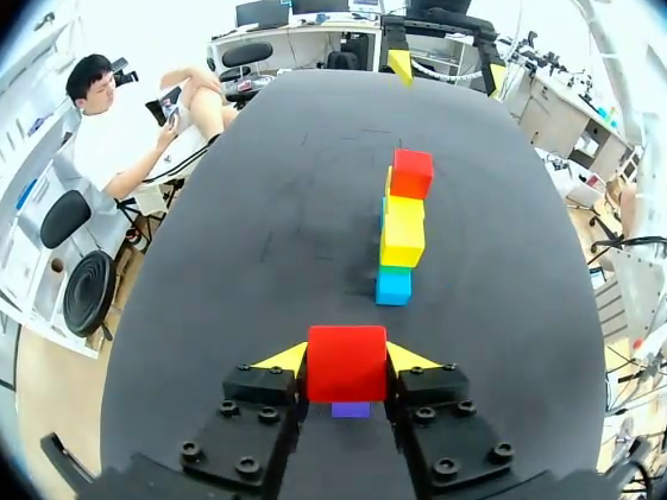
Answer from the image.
the spot at pixel 335,178 camera distance	14 inches
far object the spot at pixel 165,204 vs the spot at pixel 192,261	The spot at pixel 165,204
the spot at pixel 165,204 to the spot at pixel 461,165 straight line	46 inches
